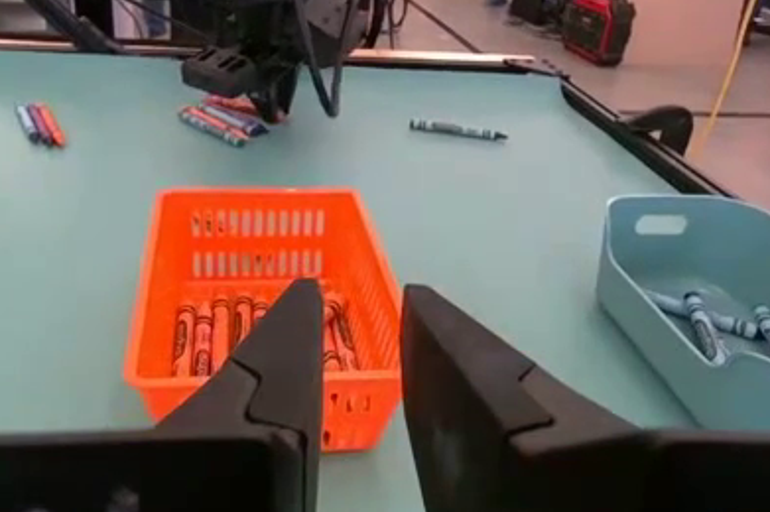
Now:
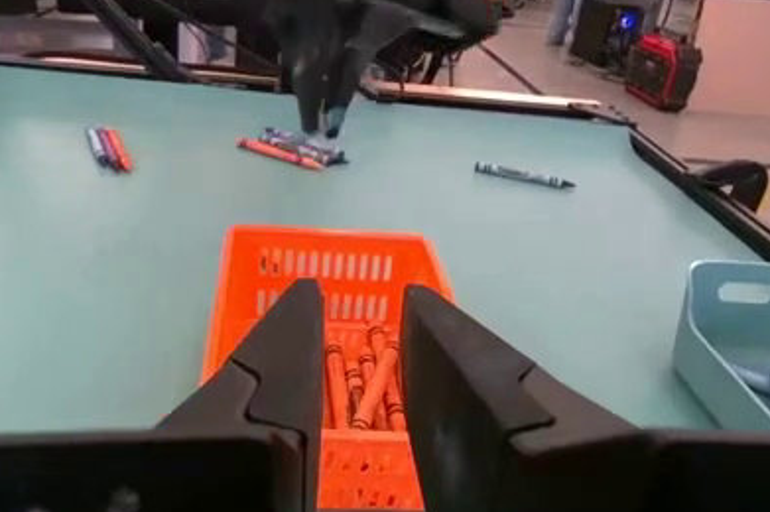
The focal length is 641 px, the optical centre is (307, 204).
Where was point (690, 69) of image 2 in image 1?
[624, 24]
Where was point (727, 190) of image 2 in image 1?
[656, 135]
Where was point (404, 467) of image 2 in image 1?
[332, 406]
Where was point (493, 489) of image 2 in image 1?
on the gripper
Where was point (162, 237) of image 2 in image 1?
[96, 210]
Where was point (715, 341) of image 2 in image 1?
[633, 272]
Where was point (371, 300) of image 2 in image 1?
[305, 254]
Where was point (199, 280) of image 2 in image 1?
[135, 249]
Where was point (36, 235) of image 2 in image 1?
out of view
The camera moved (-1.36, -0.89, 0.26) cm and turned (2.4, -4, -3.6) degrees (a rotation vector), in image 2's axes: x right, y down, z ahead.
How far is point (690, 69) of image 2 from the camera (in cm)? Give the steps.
Same point in image 1: (624, 24)
Lens distortion: small
Corrected for the turn = (624, 24) rotated by (-2.4, 4, 3.6) degrees = (688, 68)
Shift in x = 688 - 690 = -2 px, too small to triangulate
Depth by eye: about 358.6 cm
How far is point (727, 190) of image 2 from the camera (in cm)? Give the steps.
Same point in image 1: (656, 135)
Lens distortion: small
Corrected for the turn = (656, 135) rotated by (-2.4, 4, 3.6) degrees = (718, 184)
Shift in x = 718 - 727 = -9 px, too small to triangulate
Depth by eye: about 57.4 cm
